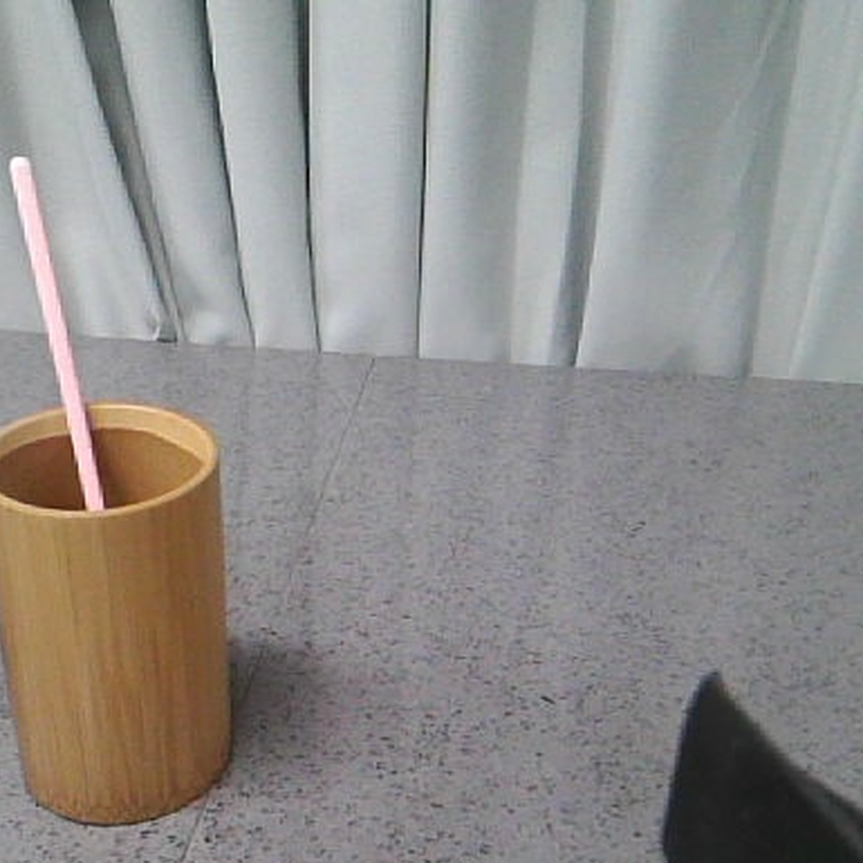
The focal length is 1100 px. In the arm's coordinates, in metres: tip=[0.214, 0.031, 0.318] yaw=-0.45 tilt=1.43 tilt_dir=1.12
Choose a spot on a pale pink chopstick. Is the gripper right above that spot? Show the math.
Pale pink chopstick: pixel (57, 328)
Going straight down, the gripper lands: below the picture
Offset right in the picture ≈ -0.089 m
Offset up in the picture ≈ 0.281 m
Picture right, in the arm's axes = (cos(yaw), sin(yaw)) = (cos(-0.45), sin(-0.45)) = (0.900, -0.435)
Picture up, in the arm's axes = (-sin(yaw), cos(yaw)) = (0.435, 0.900)
Move = offset right * picture right + offset up * picture up = -0.089 * (0.900, -0.435) + 0.281 * (0.435, 0.900) = (0.042, 0.292) m
Goal = tip + move = (0.214, 0.031) + (0.042, 0.292) = (0.256, 0.323) m
Distance to move = sqrt(0.042^2 + 0.292^2) = 0.295 m
Lined up (within 0.02 m)? 0.295 >= 0.02, so no
